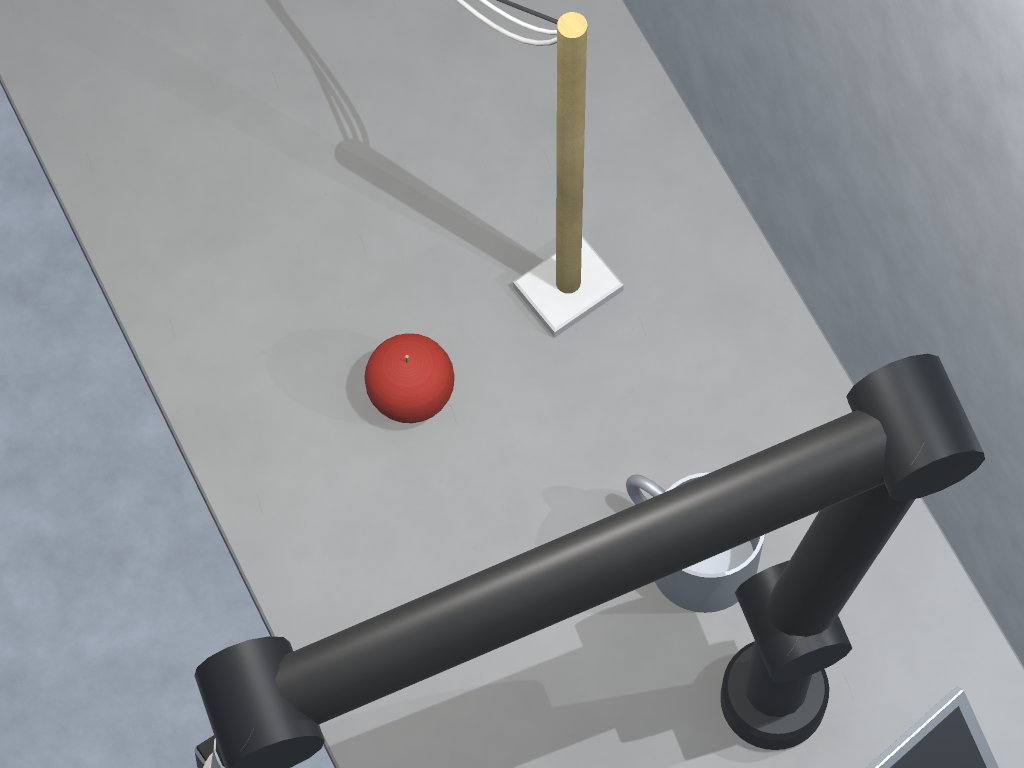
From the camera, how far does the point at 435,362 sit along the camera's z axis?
219.9cm

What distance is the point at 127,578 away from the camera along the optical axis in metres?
2.950

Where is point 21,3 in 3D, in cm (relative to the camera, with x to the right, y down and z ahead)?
(-42.6, -33.1, 240.5)

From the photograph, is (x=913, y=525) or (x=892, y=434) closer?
(x=892, y=434)

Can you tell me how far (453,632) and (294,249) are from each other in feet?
2.290

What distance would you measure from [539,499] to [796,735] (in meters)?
0.285

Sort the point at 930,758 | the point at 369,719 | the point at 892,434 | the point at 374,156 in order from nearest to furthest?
the point at 892,434, the point at 930,758, the point at 369,719, the point at 374,156

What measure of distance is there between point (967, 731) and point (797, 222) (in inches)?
37.58

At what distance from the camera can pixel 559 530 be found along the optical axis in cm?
220.7

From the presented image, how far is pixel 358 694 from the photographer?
66.40 inches

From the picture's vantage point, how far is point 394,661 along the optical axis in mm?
1680

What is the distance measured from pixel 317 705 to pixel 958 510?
1.225 meters

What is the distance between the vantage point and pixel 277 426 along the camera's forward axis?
2245 mm

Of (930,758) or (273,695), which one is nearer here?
(273,695)

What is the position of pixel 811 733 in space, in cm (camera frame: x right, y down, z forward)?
(23.0, 26.9, 212.6)

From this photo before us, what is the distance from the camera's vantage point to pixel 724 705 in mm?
2123

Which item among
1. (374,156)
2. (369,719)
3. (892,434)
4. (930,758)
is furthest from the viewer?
(374,156)

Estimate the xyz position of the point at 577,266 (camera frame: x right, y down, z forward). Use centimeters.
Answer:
(5.3, -9.5, 223.2)

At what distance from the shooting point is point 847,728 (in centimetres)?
213.9

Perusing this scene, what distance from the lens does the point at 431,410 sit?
2.206 metres

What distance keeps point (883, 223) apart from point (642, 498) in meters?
0.542

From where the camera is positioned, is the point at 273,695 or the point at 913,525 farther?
the point at 913,525

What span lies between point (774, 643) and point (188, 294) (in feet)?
2.059
